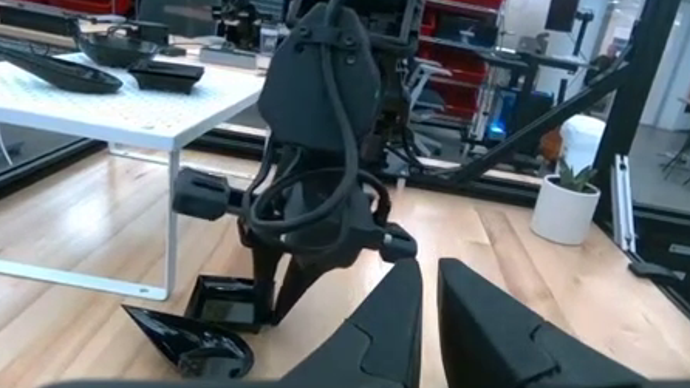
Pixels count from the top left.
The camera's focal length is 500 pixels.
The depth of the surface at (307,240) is 11.7in.
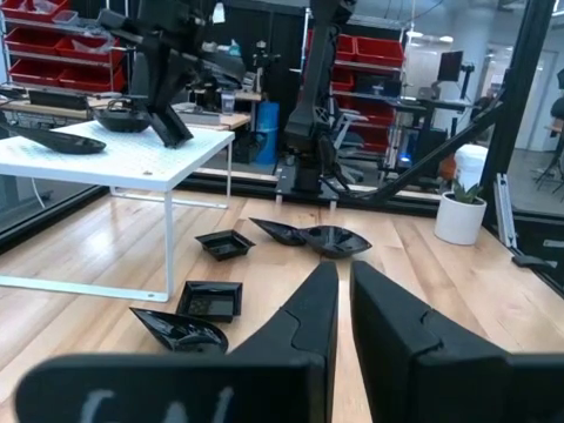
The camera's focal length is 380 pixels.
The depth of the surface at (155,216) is 24.9in.
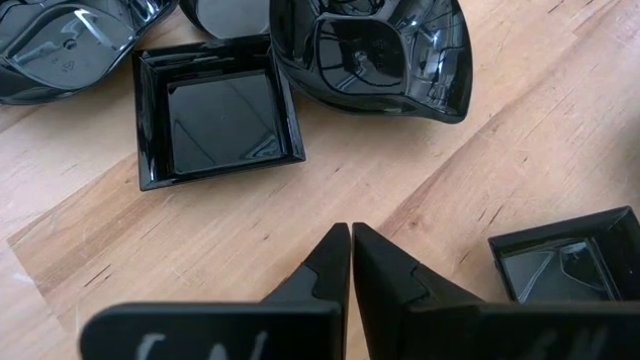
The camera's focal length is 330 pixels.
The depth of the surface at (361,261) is 3.5in.
